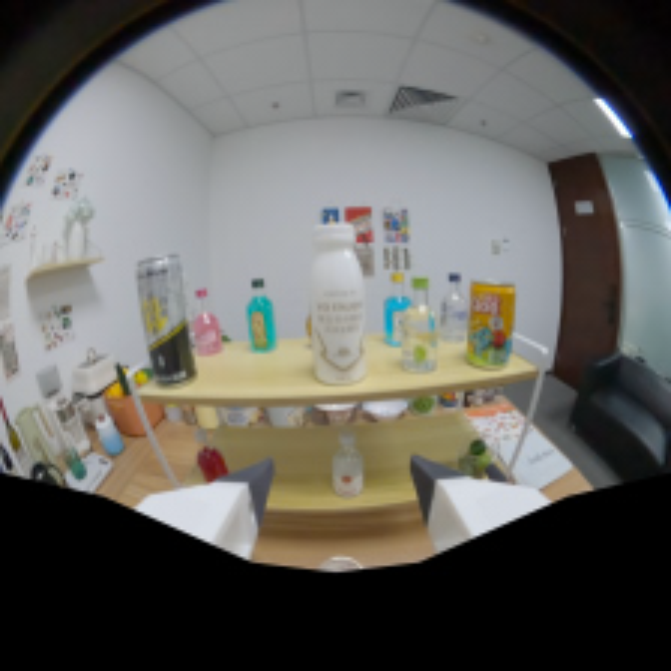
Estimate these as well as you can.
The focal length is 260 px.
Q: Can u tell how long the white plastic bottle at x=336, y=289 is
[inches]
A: 6 inches
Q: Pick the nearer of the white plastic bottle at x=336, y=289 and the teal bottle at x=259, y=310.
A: the white plastic bottle
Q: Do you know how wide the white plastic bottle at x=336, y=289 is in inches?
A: 2 inches
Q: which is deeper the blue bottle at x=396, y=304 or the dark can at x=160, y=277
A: the blue bottle
